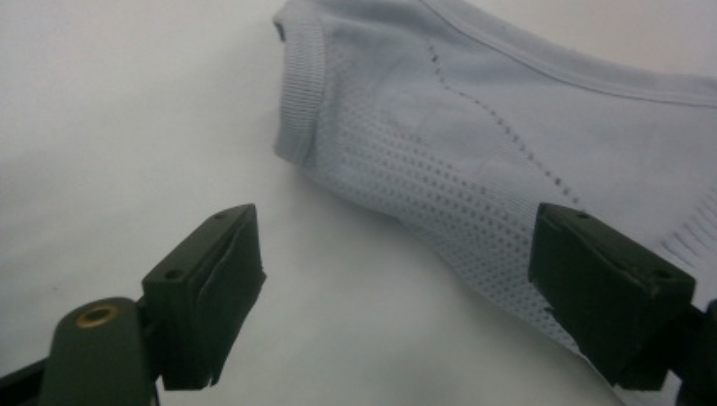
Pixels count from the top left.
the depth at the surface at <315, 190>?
180 millimeters
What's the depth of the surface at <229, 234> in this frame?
82 millimeters
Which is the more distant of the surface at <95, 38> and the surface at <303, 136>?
the surface at <95, 38>
